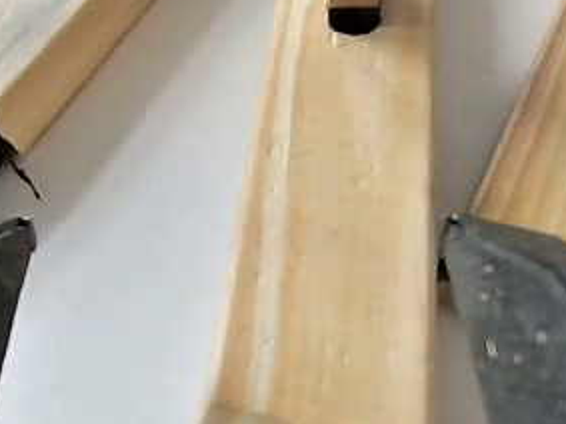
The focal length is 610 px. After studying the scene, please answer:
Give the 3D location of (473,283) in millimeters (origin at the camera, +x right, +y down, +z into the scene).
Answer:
(27, 10, 87)

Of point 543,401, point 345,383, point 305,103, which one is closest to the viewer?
point 543,401

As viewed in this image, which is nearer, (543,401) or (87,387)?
(543,401)

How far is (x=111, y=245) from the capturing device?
13.1 cm

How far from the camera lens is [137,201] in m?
0.135

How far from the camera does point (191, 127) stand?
145mm

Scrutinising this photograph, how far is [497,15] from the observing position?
15.9 cm

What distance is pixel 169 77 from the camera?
0.499 feet

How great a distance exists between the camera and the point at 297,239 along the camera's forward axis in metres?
0.108

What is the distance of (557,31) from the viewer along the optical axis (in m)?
0.141

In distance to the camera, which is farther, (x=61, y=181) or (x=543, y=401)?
(x=61, y=181)

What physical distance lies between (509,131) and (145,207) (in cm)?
8.1

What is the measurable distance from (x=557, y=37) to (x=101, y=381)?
0.407 ft

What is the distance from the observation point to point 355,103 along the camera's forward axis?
121 millimetres

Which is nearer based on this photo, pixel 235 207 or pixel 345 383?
pixel 345 383

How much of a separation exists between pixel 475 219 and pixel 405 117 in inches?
1.21

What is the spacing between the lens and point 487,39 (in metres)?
0.156

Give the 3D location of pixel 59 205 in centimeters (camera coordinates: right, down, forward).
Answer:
(-5.1, -0.2, 13.5)

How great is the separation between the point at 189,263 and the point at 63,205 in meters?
0.033

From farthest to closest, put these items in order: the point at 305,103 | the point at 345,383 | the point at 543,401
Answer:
the point at 305,103 → the point at 345,383 → the point at 543,401

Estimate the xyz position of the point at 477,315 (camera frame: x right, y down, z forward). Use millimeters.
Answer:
(27, 14, 87)

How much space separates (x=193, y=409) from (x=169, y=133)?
2.52 inches
